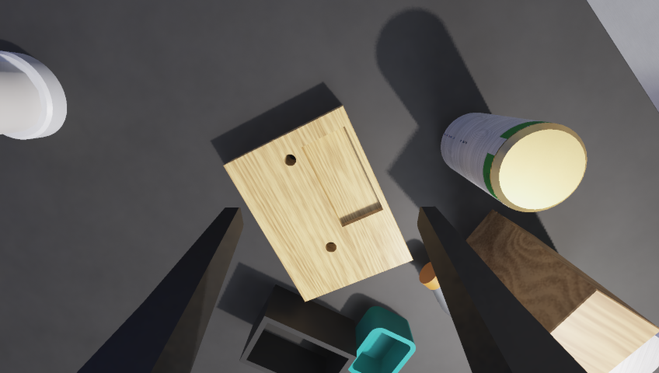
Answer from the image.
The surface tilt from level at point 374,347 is 0 deg.
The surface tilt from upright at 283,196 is 90 deg.
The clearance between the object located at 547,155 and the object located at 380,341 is 20.3 centimeters.
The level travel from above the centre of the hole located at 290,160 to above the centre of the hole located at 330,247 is 10.9 centimeters.
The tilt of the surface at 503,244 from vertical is 0 deg.
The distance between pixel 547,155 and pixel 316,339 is 29.2 centimeters.
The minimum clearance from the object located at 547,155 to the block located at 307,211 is 7.5 centimeters.
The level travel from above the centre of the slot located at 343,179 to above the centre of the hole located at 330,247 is 8.1 centimeters.
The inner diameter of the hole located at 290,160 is 1.3 centimeters.
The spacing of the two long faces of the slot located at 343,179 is 4.9 centimeters.
